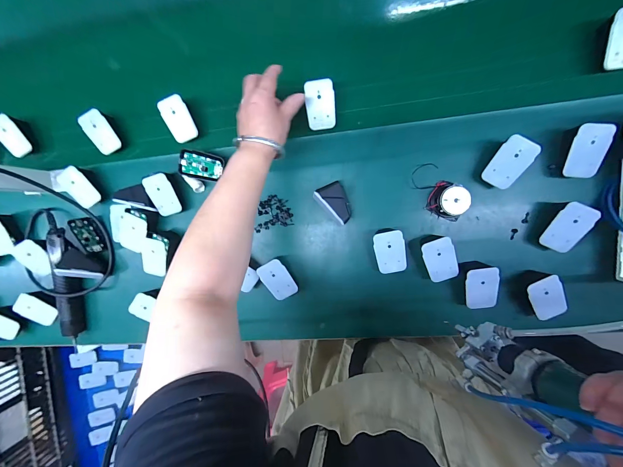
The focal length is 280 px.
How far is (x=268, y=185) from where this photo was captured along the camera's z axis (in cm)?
48.3

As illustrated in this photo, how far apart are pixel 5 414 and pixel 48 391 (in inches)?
3.93

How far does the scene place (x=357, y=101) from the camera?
0.462m

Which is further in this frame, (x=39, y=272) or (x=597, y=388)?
(x=39, y=272)

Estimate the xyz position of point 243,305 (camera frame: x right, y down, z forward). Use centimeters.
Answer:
(-11.5, 12.2, 47.1)

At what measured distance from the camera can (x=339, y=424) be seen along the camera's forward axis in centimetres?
21.5

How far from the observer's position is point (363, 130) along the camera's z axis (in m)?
0.459

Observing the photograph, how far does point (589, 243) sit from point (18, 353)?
4.184ft

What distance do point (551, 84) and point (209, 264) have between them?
54.9 cm

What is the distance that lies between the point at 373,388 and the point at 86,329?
1.924 feet

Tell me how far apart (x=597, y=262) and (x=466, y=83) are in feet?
1.110

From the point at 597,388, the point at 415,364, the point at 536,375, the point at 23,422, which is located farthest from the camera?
the point at 23,422

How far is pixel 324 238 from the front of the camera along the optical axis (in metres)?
0.479

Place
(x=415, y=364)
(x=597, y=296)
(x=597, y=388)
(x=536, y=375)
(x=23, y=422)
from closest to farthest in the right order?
1. (x=597, y=388)
2. (x=536, y=375)
3. (x=415, y=364)
4. (x=597, y=296)
5. (x=23, y=422)

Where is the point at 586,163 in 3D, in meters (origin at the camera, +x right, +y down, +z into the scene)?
(0.383, -0.098, 0.390)

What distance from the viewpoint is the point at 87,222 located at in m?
0.521

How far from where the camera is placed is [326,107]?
43.6 centimetres

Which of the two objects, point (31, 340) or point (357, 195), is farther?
point (31, 340)

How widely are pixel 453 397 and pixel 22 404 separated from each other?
108.1 cm

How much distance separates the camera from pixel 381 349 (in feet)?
1.402

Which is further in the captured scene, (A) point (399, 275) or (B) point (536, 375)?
(A) point (399, 275)

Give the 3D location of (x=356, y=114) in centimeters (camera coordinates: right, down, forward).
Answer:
(7.4, -19.6, 45.9)

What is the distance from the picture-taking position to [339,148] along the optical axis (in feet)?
1.522
